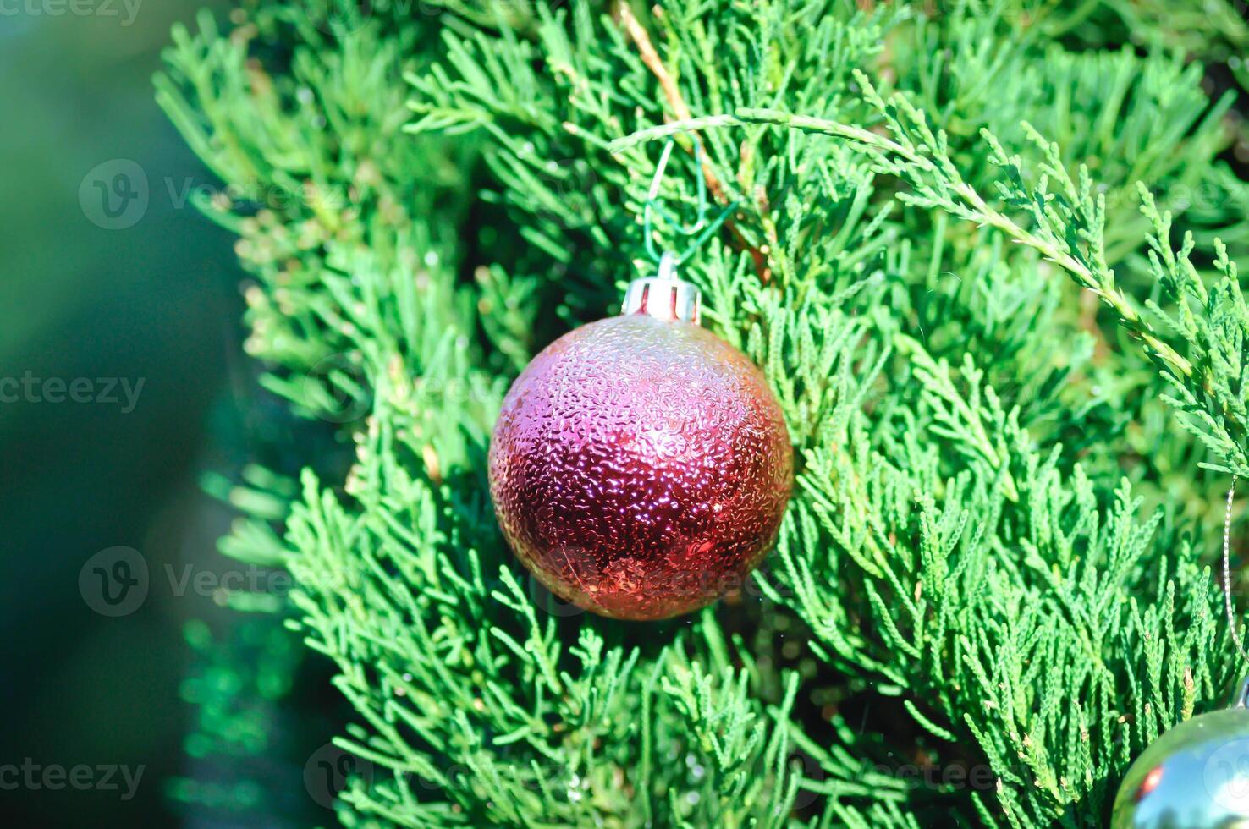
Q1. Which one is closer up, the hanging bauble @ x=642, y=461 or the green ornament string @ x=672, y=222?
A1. hanging bauble

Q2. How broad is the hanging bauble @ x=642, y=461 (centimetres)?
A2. 5.6

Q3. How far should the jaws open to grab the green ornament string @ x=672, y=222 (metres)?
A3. 0.017

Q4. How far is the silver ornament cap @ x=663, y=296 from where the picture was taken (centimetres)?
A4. 23.8

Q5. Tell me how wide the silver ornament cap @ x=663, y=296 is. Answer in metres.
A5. 0.016

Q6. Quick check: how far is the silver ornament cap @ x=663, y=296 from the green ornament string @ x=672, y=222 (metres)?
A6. 0.027

